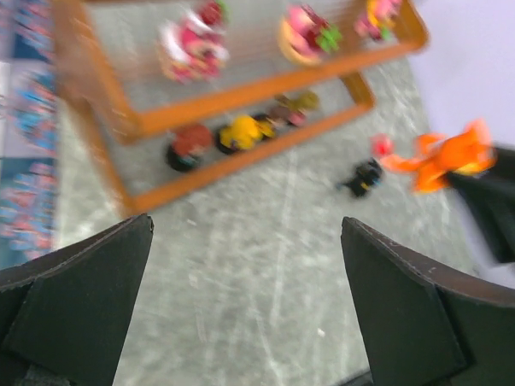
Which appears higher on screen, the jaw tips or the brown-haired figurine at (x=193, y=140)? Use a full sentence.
The brown-haired figurine at (x=193, y=140) is higher in the photo.
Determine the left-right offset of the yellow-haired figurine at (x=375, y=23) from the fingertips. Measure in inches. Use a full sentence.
The left/right gap between the gripper fingers and the yellow-haired figurine at (x=375, y=23) measures 6.0 inches to the right.
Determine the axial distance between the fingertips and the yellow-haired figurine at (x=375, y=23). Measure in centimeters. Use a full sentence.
The yellow-haired figurine at (x=375, y=23) lies ahead of the gripper tips, along the gripper axis, by 36.0 centimeters.
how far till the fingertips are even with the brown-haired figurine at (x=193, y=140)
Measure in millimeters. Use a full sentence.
The forward offset of the brown-haired figurine at (x=193, y=140) from the gripper's fingertips along the tool axis is 197 millimeters.
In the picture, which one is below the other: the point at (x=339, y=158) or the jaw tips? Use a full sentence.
The jaw tips appear below the point at (x=339, y=158) in the picture.
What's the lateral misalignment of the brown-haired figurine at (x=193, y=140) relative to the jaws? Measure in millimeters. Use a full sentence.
The lateral offset of the brown-haired figurine at (x=193, y=140) from the gripper fingertips is 71 millimeters to the left.
